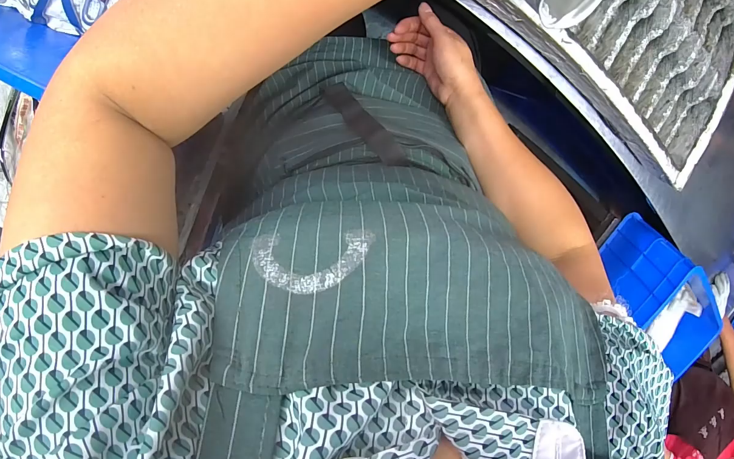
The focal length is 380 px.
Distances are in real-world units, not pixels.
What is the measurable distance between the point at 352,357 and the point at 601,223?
654 millimetres

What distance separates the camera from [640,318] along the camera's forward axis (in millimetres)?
469

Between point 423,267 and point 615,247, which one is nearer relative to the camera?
point 423,267

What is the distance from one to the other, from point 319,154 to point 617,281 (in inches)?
21.43

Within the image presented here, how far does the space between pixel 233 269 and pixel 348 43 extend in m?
0.387

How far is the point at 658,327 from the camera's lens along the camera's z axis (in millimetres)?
598

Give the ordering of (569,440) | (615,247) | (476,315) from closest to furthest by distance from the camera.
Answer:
(569,440)
(476,315)
(615,247)

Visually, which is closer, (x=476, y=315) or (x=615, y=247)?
(x=476, y=315)

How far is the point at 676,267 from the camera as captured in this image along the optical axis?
17.65 inches

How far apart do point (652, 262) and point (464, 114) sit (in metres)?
0.448

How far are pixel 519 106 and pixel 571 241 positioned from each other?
78.2cm

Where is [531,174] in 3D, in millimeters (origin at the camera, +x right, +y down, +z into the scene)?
(163, -54, 343)

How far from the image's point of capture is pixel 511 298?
0.614 ft

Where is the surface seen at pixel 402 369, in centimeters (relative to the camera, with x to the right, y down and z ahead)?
(1.6, 6.1, 15.5)

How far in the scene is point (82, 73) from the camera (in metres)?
0.120

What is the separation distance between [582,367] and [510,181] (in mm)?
213

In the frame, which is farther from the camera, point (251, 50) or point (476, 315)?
point (476, 315)

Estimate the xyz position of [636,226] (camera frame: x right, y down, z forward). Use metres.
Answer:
(0.515, -0.007, 0.577)

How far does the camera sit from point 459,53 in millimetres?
358

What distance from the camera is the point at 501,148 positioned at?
1.163 ft

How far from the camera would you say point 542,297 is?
0.615ft

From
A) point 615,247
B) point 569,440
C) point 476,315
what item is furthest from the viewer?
point 615,247

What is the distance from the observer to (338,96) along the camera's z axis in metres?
0.396
